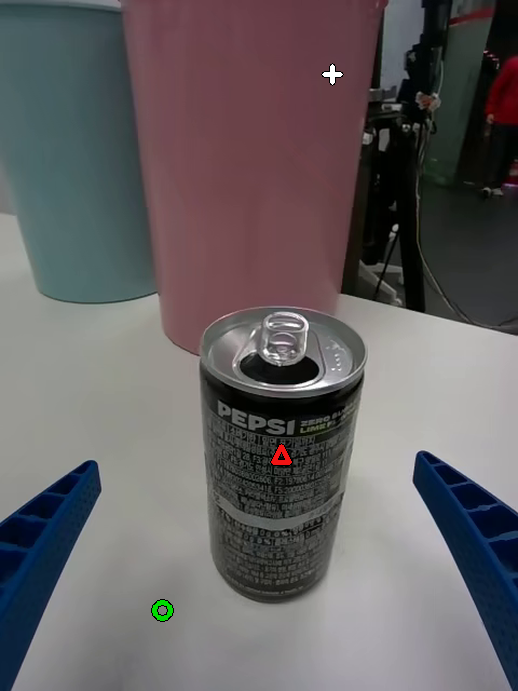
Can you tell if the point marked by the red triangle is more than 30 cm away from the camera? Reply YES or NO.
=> NO
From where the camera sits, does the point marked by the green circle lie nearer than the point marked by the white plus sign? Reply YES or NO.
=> YES
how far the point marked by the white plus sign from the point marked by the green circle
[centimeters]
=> 26.4
